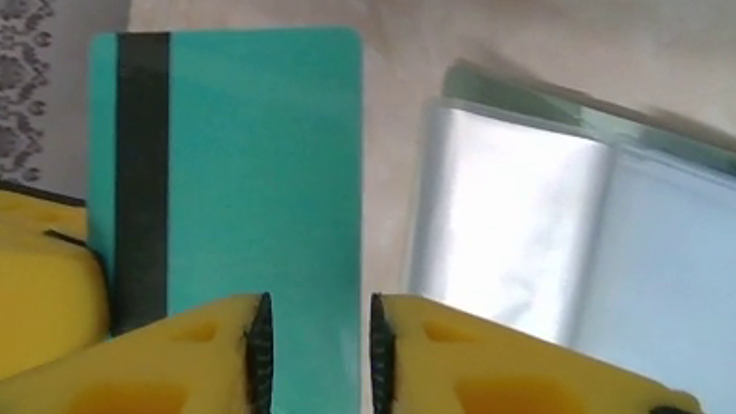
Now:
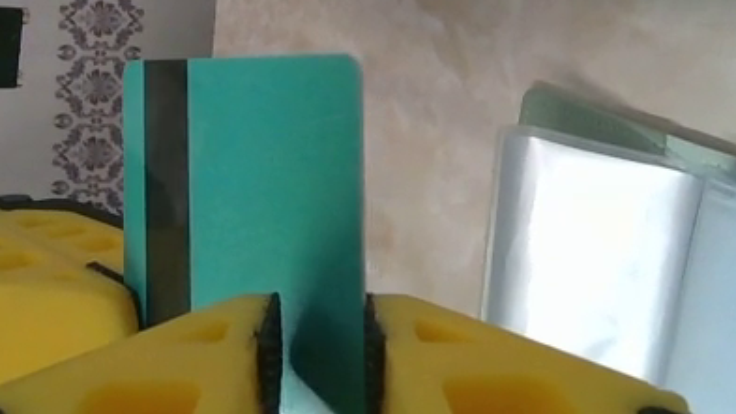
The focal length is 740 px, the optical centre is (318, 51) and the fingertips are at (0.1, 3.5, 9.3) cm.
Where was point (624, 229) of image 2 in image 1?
[541, 195]
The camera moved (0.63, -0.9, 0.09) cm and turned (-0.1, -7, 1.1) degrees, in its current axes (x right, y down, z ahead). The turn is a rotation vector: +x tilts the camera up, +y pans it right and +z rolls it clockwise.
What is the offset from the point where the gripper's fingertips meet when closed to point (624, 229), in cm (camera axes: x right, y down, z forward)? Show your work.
In image 1: (541, 195)
Lens distortion: small
With the camera's turn undone = (541, 195) rotated by (0.1, 7, -1.1) degrees = (647, 195)
Shift in y = 195 - 229 = -34 px
Pixels from centre = 195 - 51 = 144 px
Depth = (focal length * move down - pixels from centre * move ahead) / shift = (740 * (-0.9) - 144 * 0.09) / (-34) = (-666 - 12.96) / (-34) = -678.96 / (-34) = 20.0 cm
Right of the camera = (x - centre x) * depth / focal length = (624 - 318) * 20.0 / 740 = 8.3 cm
Down from the camera = (y - centre y) * depth / focal length = (229 - 51) * 20.0 / 740 = 4.8 cm
From the fingertips = (right, down, depth) - fingertips = (8.3, 4.8, 20.0) - (0.1, 3.5, 9.3) = (8.2, 1.3, 10.7) cm
Between the fingers? no
